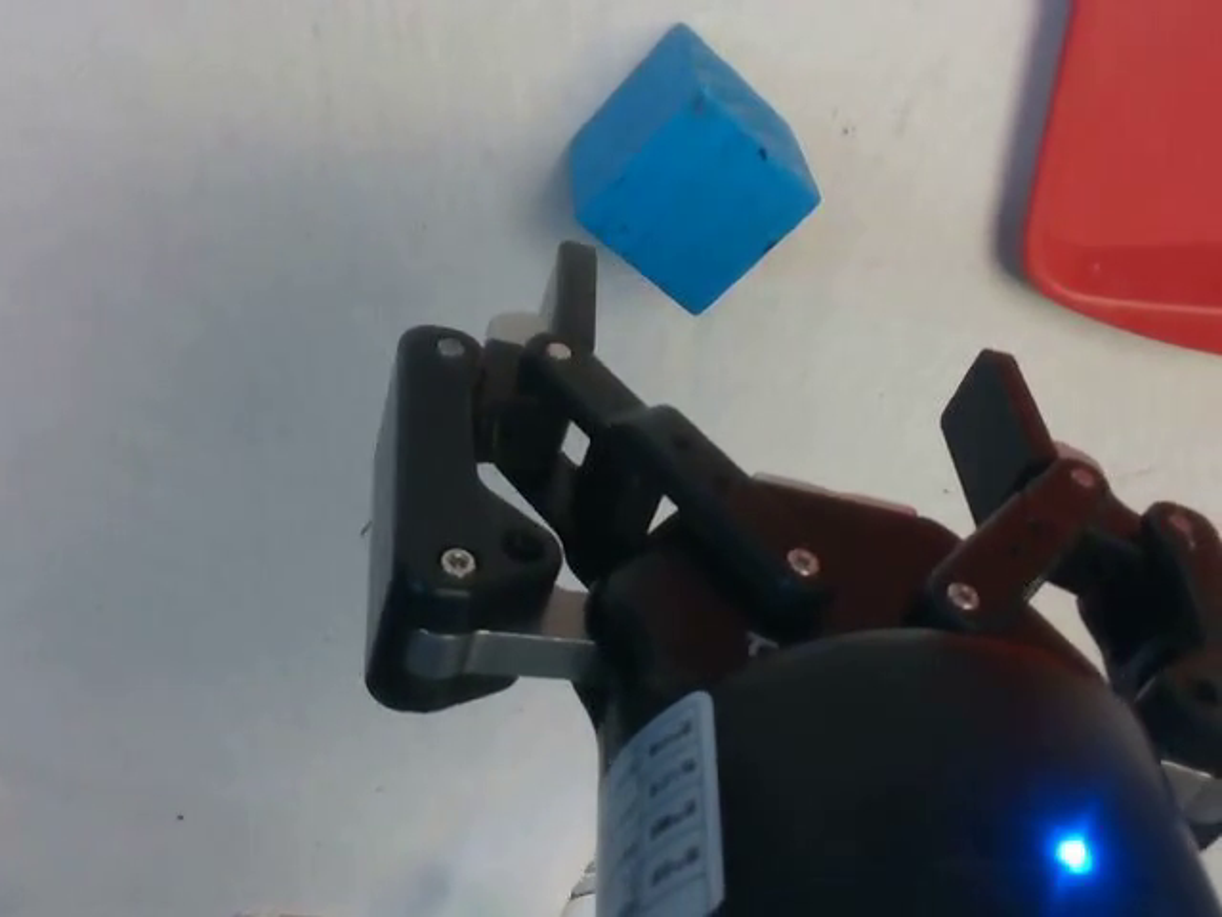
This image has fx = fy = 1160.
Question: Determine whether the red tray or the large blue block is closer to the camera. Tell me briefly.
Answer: The large blue block, I think.

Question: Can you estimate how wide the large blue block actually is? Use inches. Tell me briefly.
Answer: Close to 2.7 inches.

